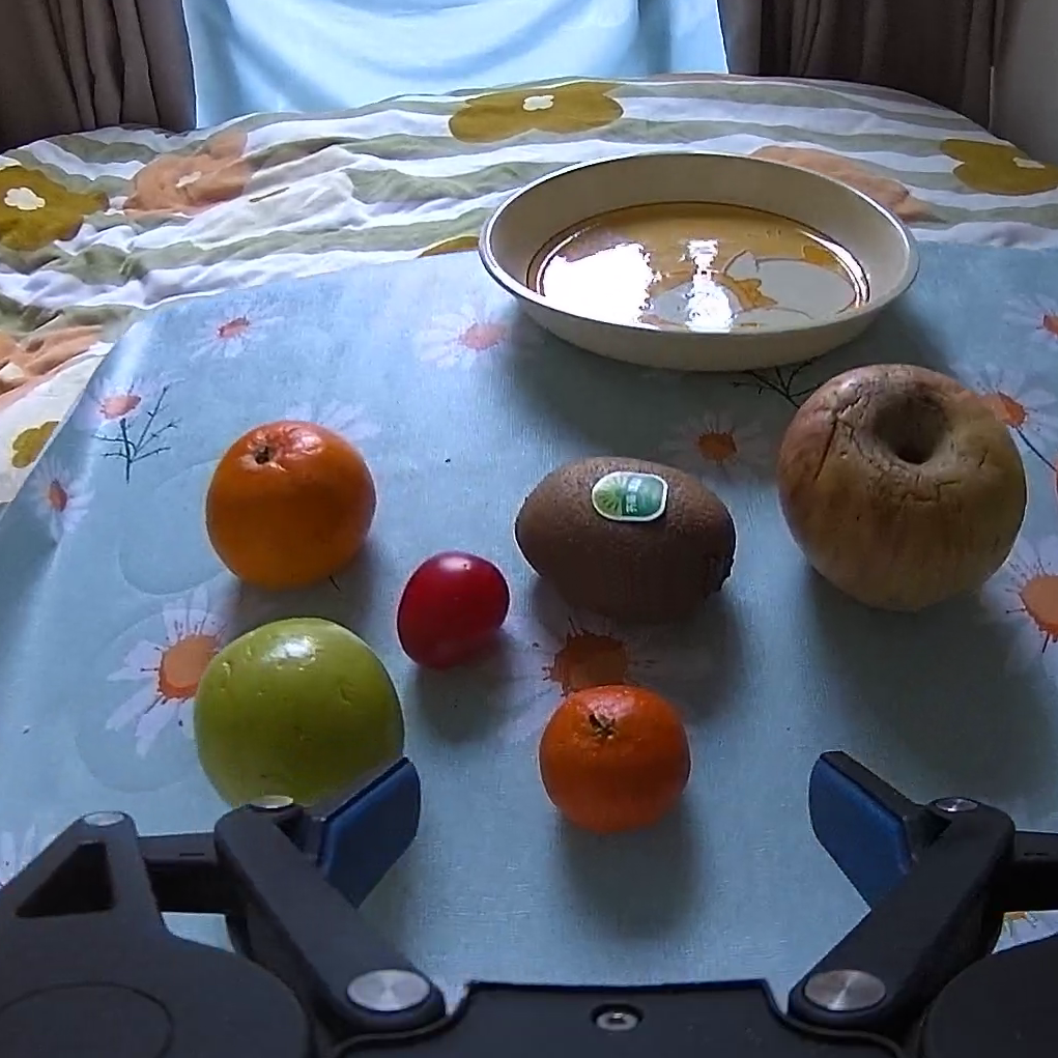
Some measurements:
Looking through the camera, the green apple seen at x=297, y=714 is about 6 inches away.
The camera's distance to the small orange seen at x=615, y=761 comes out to 7 inches.
